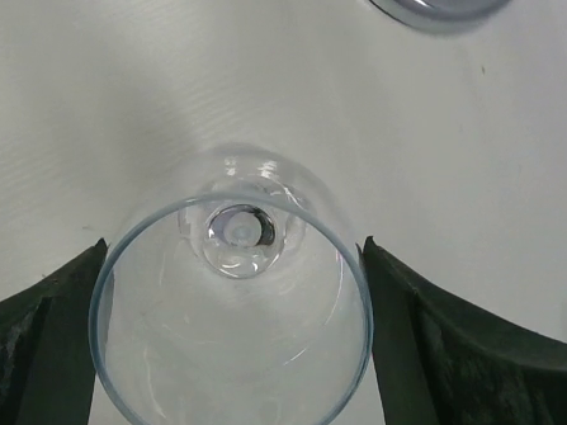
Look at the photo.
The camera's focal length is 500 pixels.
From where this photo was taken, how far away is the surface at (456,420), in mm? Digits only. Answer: 81
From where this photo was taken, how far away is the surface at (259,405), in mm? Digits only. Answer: 139
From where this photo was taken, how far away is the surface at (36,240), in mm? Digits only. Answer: 282
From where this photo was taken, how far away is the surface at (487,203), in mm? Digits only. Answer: 360
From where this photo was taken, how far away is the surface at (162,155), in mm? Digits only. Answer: 295
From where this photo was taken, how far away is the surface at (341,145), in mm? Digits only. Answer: 324
